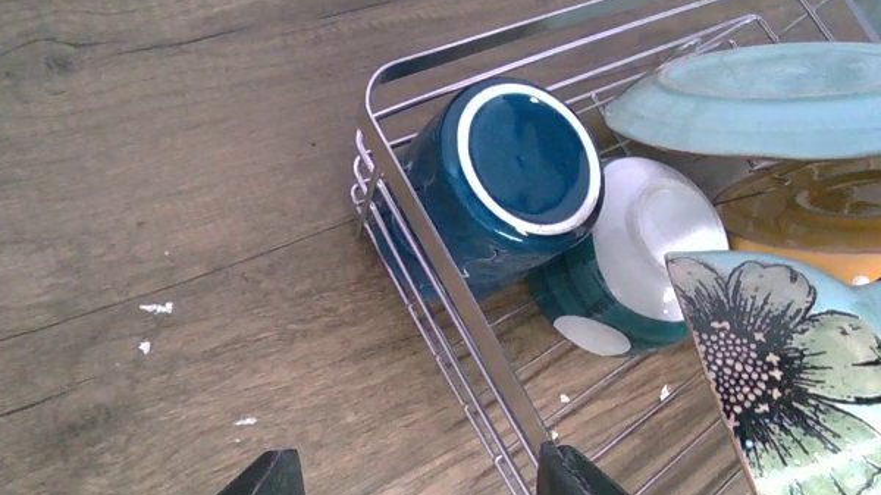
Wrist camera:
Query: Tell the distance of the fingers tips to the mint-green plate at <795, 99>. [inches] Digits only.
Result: 11.3
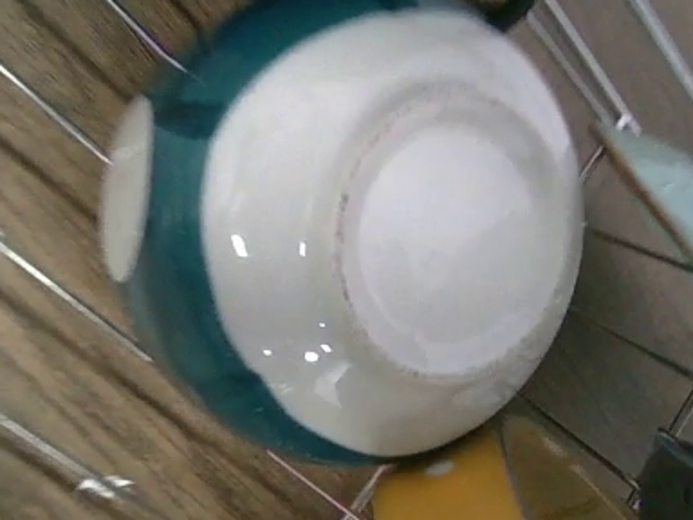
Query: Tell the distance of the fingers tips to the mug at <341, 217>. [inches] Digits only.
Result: 1.8
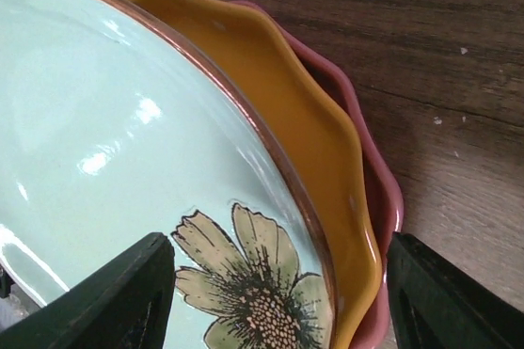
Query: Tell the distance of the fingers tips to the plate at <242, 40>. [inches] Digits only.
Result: 3.3
